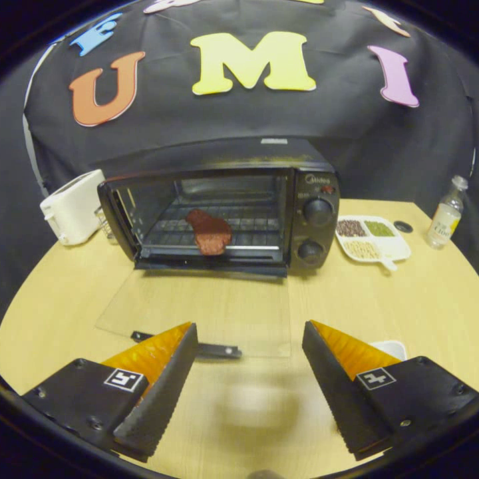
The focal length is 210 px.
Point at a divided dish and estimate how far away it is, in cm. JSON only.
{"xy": [371, 237], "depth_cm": 39.8}
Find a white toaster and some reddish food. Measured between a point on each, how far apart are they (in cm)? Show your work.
White toaster: pixel (72, 207), depth ~ 38.9 cm
Reddish food: pixel (209, 233), depth ~ 34.0 cm
Difference across the image ~ 39.4 cm
Depth difference = 38.9 - 34.0 = 4.9 cm
Straight-line distance = sqrt(difference across the image**2 + depth difference**2) = sqrt(39.4**2 + 4.9**2) = 39.7 cm
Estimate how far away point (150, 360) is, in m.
0.088
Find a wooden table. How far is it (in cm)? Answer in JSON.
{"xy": [419, 313], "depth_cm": 25.2}
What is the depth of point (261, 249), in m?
0.351
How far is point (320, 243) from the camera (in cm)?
29.0
